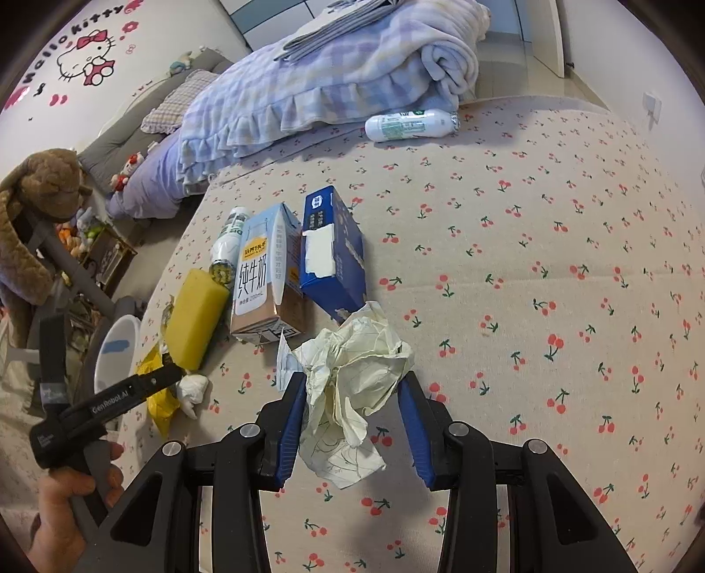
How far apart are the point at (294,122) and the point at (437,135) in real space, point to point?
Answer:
19.3 centimetres
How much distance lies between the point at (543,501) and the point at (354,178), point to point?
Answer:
31.7 centimetres
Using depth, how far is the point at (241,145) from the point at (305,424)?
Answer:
46.5 centimetres
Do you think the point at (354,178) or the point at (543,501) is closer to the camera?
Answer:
The point at (543,501)
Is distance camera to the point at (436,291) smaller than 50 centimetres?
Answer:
Yes
